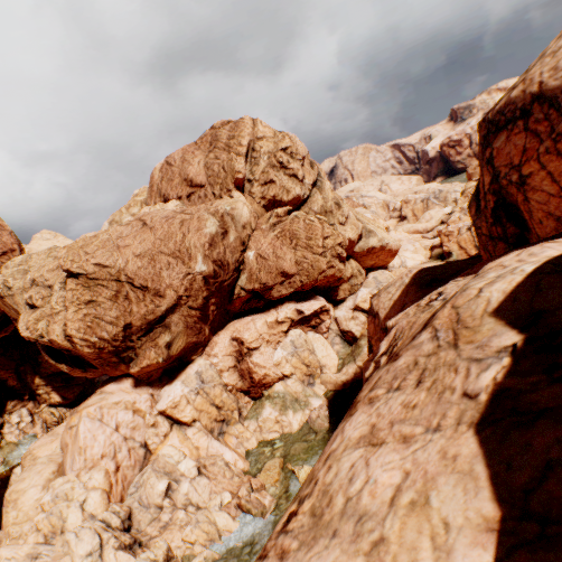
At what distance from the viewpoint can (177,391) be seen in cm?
3479

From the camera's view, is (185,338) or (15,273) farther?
(15,273)

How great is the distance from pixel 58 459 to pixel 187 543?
1292 cm

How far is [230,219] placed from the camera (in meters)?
39.0

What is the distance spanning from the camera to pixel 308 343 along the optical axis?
43243 mm

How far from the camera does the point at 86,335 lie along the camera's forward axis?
3110 cm

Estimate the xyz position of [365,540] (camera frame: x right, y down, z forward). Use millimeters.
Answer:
(1291, 4021, 5606)

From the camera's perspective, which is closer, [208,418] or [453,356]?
[453,356]

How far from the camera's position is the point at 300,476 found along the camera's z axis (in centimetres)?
2876

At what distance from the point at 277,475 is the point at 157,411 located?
42.9 ft

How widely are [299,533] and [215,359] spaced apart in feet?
106

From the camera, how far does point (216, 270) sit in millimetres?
35505

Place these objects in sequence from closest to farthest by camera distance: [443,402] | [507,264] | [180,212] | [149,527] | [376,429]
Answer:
1. [443,402]
2. [376,429]
3. [507,264]
4. [149,527]
5. [180,212]

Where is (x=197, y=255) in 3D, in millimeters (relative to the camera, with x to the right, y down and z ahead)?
(-8049, -2405, 33700)

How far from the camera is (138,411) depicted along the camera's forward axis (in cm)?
3311

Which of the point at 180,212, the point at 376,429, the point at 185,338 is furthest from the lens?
the point at 180,212

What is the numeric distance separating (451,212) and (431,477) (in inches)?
2646

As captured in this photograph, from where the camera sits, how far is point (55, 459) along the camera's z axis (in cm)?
2844

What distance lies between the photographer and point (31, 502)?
25.1 meters

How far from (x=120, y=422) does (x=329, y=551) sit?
31.2 m

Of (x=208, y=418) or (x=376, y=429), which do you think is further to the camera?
(x=208, y=418)

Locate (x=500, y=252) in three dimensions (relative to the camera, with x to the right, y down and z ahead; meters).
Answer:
(8.42, -1.10, 14.42)

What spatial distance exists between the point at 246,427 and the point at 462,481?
35.3 m
